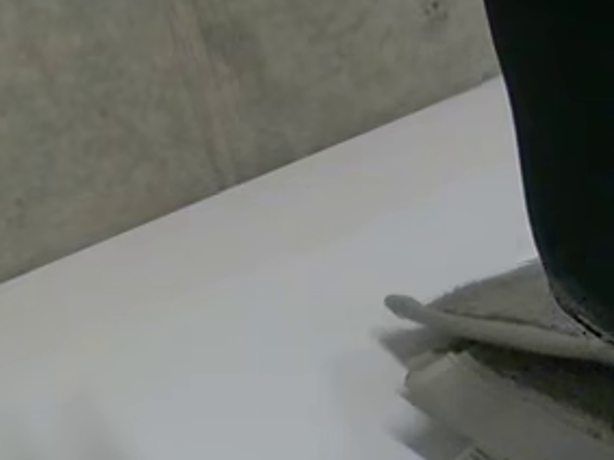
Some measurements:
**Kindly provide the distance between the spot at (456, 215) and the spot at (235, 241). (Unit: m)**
Roughly 0.134 m.

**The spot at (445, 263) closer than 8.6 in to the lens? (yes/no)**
No.

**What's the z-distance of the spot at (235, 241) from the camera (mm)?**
Roughly 526 mm.

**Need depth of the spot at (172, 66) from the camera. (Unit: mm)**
Roughly 613 mm.

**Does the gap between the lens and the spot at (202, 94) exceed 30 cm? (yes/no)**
Yes.

